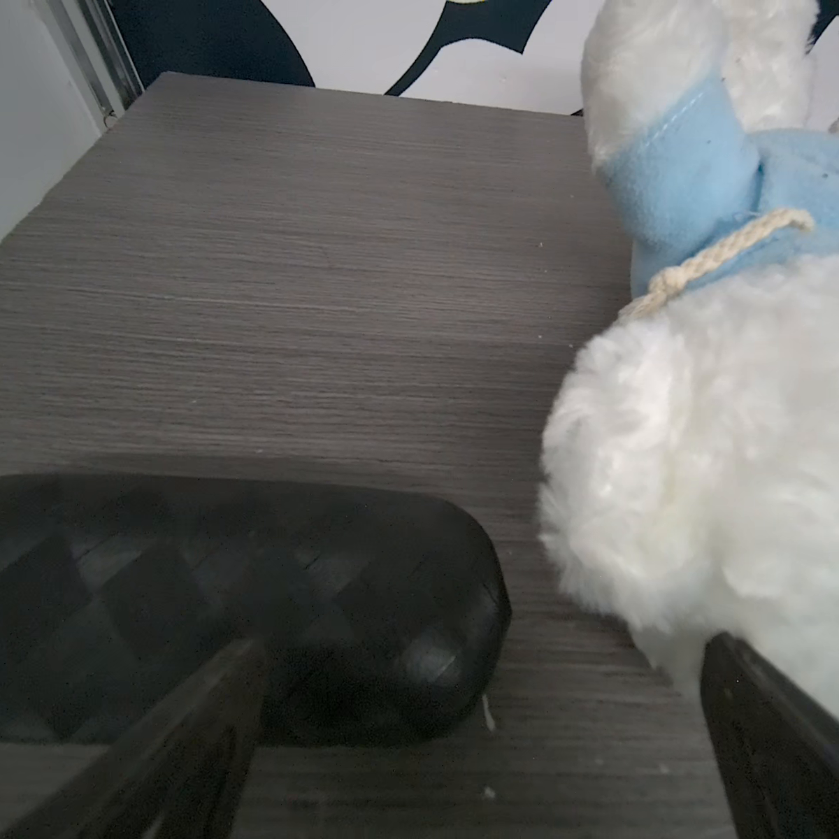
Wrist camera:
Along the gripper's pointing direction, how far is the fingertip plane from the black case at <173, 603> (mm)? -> Estimated 17 mm.
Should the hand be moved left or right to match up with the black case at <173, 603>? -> Should be left.
